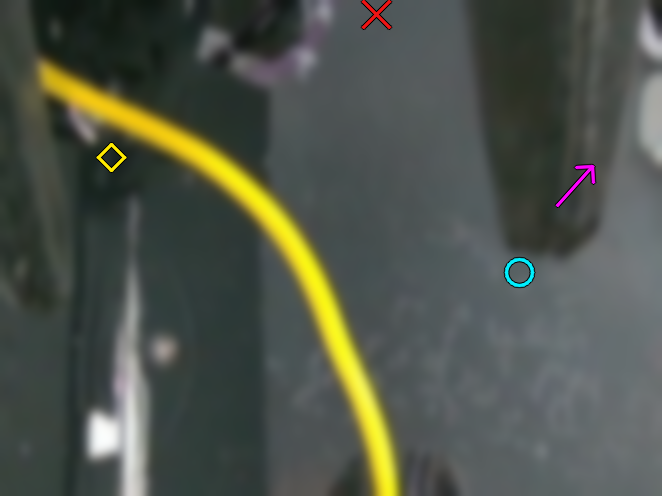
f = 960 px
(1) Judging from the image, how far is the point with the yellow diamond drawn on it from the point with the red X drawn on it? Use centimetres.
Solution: 19.6 centimeters.
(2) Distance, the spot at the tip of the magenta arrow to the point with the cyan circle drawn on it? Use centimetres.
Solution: 44.8 centimeters.
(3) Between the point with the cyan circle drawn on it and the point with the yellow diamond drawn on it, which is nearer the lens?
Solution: The point with the yellow diamond drawn on it.
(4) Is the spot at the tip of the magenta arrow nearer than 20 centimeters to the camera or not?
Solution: Yes.
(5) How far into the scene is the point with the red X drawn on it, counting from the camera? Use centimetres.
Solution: 53.3 centimeters.
